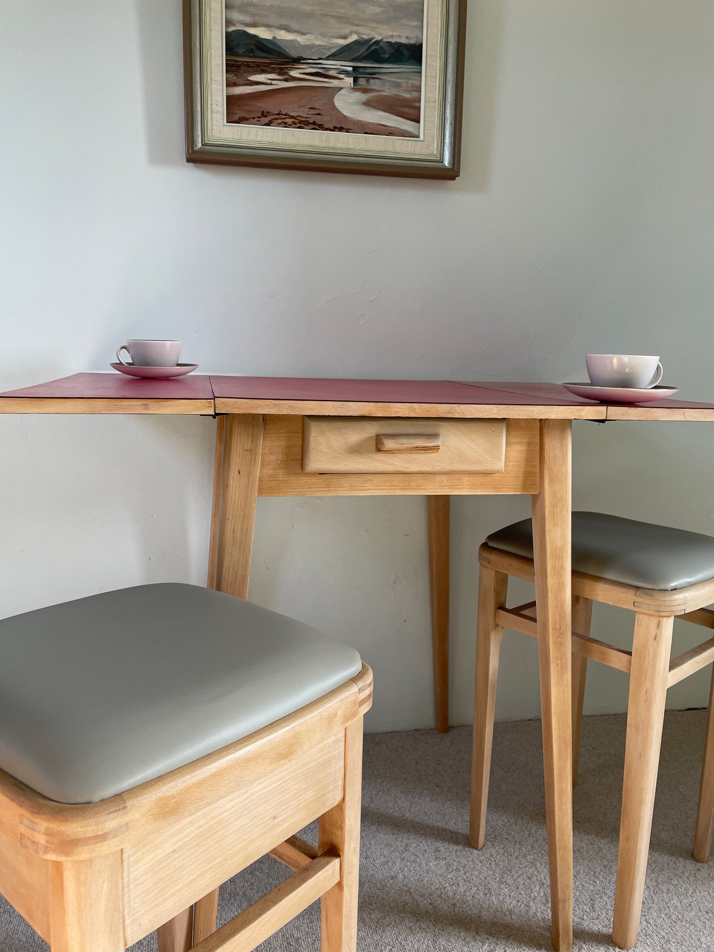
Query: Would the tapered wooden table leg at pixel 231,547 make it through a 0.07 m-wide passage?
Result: Yes.
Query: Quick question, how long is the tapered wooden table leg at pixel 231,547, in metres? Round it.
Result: Approx. 0.7 m.
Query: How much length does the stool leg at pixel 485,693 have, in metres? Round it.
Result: Approx. 0.4 m.
